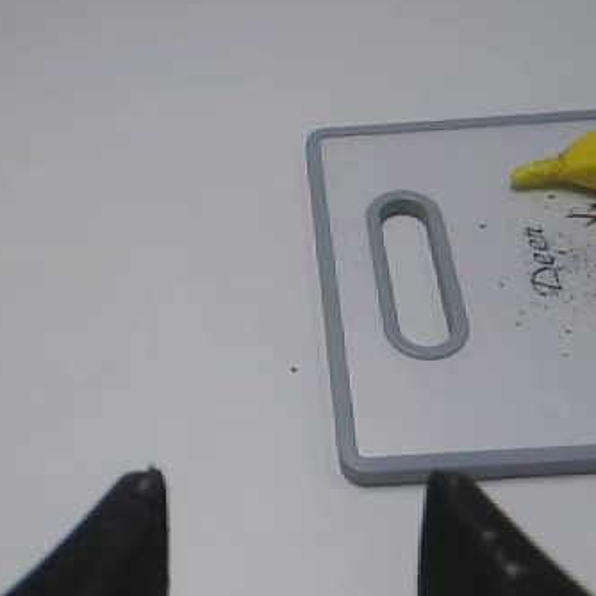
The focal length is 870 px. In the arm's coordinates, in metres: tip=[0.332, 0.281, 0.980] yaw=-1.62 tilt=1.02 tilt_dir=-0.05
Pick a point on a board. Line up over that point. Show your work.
Board: at (505, 388)
Spot straight below the gripper: below the picture
Gap right in the picture ≈ 0.101 m
Gap up in the picture ≈ 0.166 m
Picture right, in the arm's axes = (cos(yaw), sin(yaw)) = (cos(-1.62), sin(-1.62)) = (-0.049, -0.999)
Picture up, in the arm's axes = (-sin(yaw), cos(yaw)) = (0.999, -0.049)
Move = gap right · picture right + gap up · picture up = 0.101 · (-0.049, -0.999) + 0.166 · (0.999, -0.049) = (0.161, -0.109) m
Target = tip + move = (0.332, 0.281) + (0.161, -0.109) = (0.493, 0.172) m
Distance to move = √(0.161² + (-0.109)²) = 0.194 m
Already lined up (within 0.02 m)? 0.194 ≥ 0.02, so no
